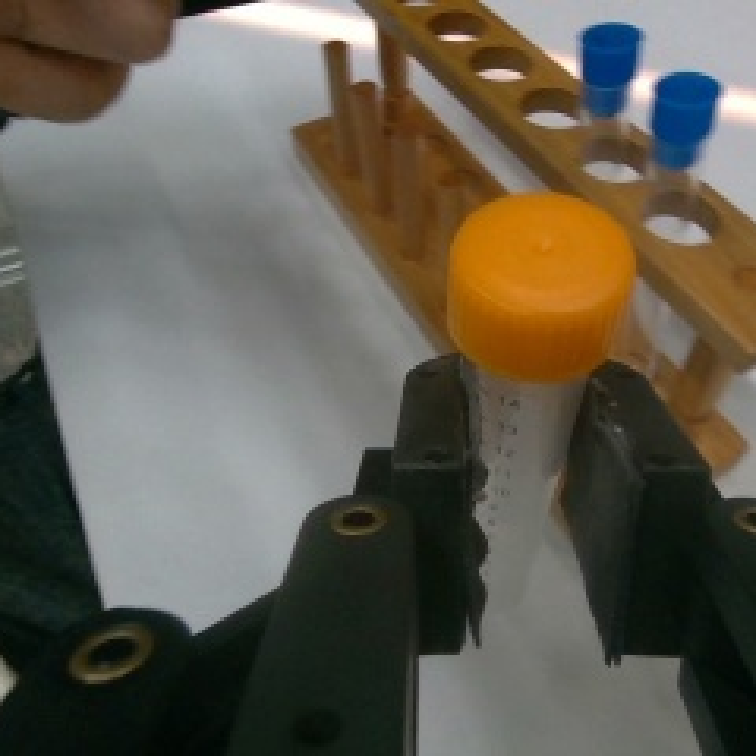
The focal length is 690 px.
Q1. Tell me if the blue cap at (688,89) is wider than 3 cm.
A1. No.

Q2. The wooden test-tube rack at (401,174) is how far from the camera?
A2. 24.5 cm.

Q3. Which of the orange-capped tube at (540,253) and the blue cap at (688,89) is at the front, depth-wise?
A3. The orange-capped tube.

